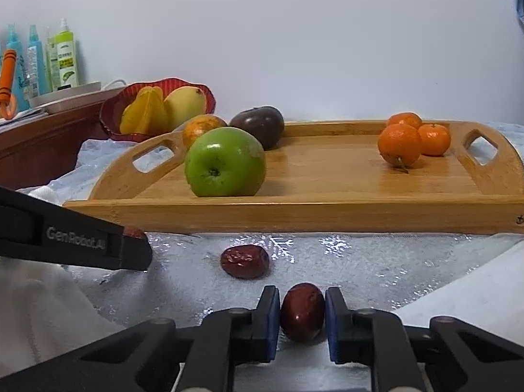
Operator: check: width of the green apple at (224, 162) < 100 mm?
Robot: Yes.
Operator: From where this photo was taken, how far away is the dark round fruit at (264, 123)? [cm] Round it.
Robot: 40
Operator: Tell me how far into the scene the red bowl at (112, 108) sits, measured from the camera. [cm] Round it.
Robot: 59
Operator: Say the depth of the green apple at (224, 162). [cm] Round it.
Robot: 24
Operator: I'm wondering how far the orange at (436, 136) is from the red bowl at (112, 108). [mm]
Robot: 564
